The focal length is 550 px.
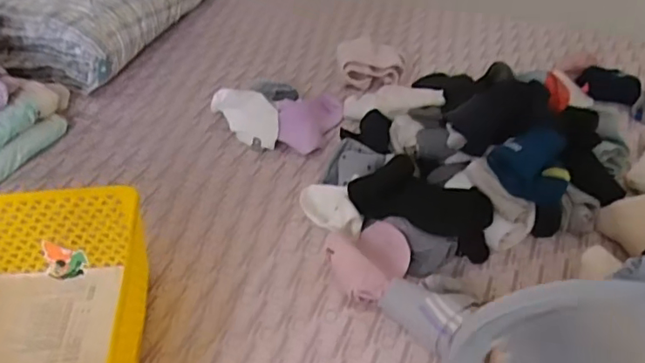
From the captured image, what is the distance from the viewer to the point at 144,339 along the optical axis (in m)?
0.553

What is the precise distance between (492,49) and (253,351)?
731 mm

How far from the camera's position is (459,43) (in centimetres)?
103.1

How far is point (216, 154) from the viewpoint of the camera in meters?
0.783

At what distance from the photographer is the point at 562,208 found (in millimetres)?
649

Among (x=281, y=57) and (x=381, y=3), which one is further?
(x=381, y=3)

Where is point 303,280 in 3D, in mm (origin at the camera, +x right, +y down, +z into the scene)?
(-21, 109, 609)

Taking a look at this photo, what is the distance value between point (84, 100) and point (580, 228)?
2.416 ft

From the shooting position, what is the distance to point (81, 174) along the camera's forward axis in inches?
29.55

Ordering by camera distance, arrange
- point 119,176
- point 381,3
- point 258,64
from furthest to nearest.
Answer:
1. point 381,3
2. point 258,64
3. point 119,176

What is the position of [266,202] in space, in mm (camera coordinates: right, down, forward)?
(-72, 27, 711)

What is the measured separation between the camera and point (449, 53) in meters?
1.008

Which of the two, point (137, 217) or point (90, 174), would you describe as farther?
point (90, 174)

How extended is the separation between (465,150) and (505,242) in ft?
0.391

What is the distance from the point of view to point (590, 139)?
67.9 centimetres

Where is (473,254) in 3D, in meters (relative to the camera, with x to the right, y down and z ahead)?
(0.173, 0.083, 0.635)

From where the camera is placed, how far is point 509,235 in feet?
2.092

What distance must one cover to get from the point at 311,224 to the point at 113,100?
417mm

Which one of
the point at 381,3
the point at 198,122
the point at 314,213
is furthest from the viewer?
the point at 381,3

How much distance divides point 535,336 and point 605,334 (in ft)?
0.181

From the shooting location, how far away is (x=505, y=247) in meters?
0.643

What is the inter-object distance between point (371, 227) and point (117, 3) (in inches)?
22.26

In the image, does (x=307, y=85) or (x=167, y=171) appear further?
(x=307, y=85)
